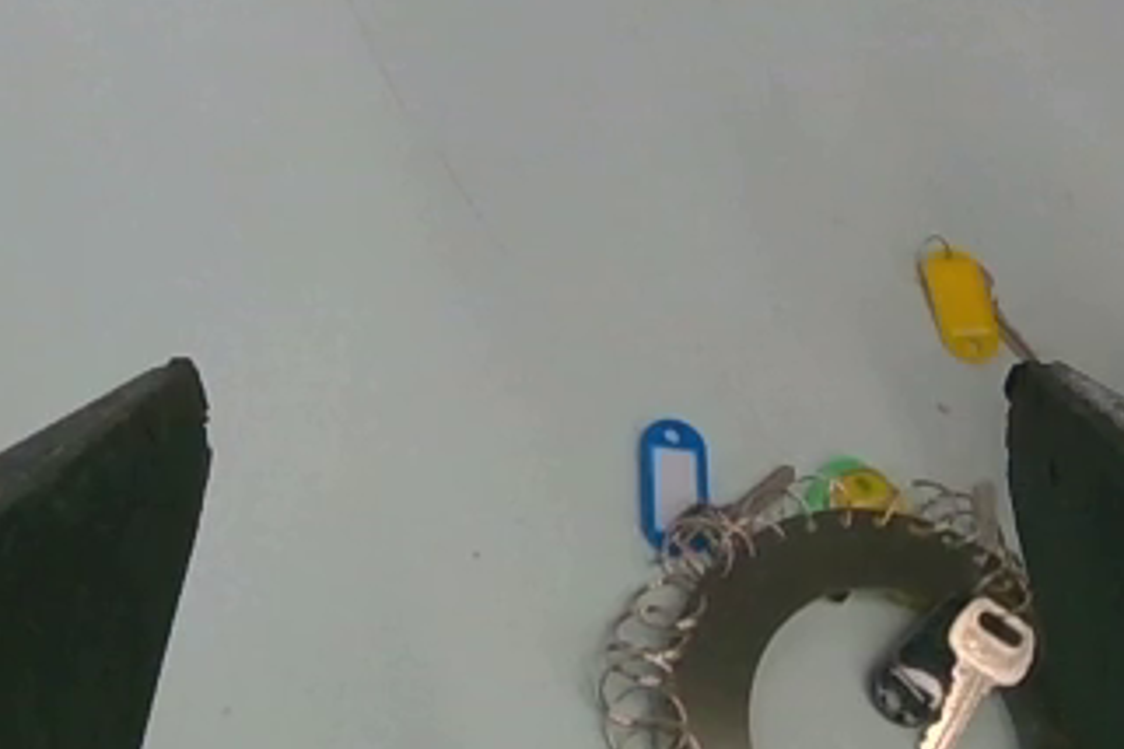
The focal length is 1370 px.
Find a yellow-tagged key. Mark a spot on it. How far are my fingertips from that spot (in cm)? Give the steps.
Where the fingertips would meet: at (601, 404), depth ~ 14.9 cm
Yellow-tagged key: at (961, 292), depth ~ 50.6 cm
Forward = object depth - fingertip depth = 50.6 - 14.9 = 35.7 cm
Right of the fingertips ~ 12.8 cm
Down from the fingertips ~ 0.1 cm
Straight-line distance = sqrt(forward**2 + right**2 + down**2) = sqrt(35.7**2 + 12.8**2 + 0.1**2) = 37.9 cm
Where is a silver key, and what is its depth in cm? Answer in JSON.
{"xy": [992, 642], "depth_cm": 41.2}
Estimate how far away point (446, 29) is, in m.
0.548
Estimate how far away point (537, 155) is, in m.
0.515
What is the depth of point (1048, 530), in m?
0.138
